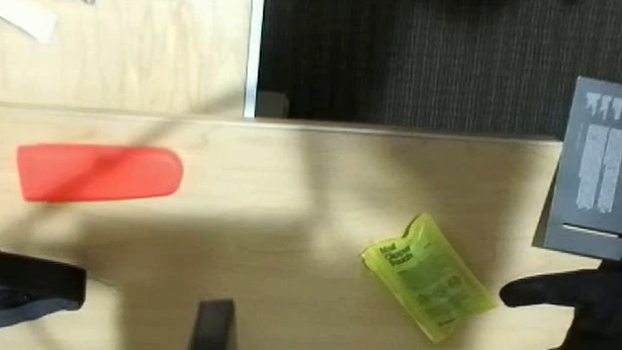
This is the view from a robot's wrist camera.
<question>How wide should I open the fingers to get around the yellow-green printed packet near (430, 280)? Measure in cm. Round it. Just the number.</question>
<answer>6</answer>
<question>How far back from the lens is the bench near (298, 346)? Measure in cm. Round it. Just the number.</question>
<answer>60</answer>
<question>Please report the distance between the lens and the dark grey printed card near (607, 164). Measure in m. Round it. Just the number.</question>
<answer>0.54</answer>
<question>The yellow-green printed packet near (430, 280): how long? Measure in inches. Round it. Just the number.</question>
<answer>3</answer>
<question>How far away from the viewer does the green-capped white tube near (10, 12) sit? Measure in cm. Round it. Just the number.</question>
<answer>58</answer>
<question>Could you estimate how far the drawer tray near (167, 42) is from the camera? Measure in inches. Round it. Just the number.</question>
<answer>23</answer>
